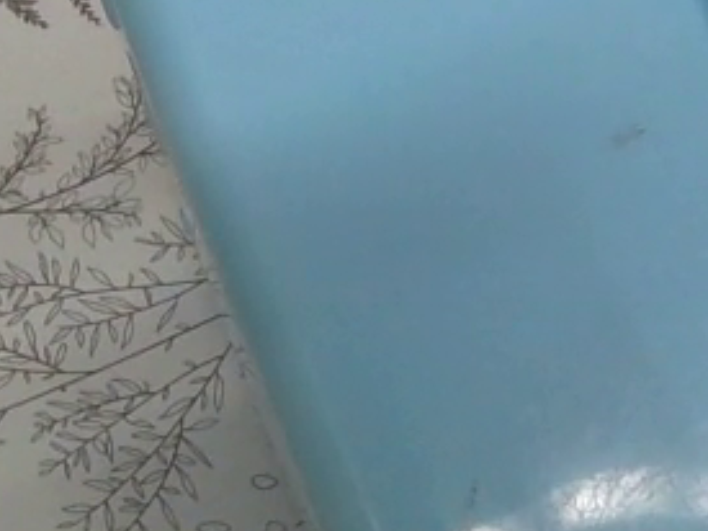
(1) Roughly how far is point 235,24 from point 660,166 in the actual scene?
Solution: 1.8 in
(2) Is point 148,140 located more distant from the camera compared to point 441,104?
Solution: yes
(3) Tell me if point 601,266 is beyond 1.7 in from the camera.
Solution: yes
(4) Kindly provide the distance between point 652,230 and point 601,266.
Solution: 0.3 in
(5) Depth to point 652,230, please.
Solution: 3.9 in
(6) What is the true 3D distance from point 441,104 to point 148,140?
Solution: 6.7 in
